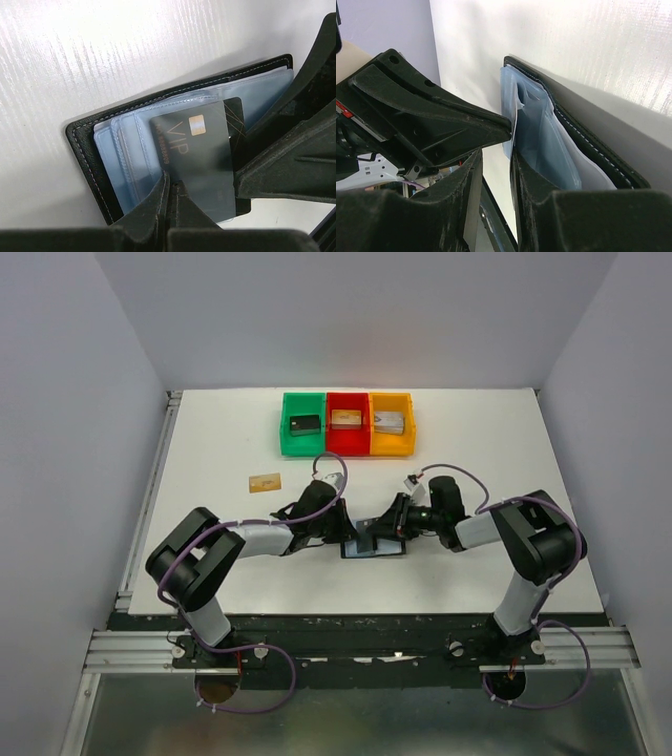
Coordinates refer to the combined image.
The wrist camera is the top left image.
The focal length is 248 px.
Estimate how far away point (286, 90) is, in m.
0.16
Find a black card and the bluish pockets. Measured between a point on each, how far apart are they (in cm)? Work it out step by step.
Black card: at (197, 158), depth ≈ 14.8 cm
Bluish pockets: at (130, 158), depth ≈ 13.6 cm
Offset across the image ≈ 3.7 cm
Depth offset = 14.8 - 13.6 = 1.2 cm
Total distance = sqrt(offset across the image^2 + depth offset^2) = sqrt(3.7^2 + 1.2^2) = 3.9 cm
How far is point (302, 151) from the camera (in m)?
0.13
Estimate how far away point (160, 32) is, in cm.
14.3
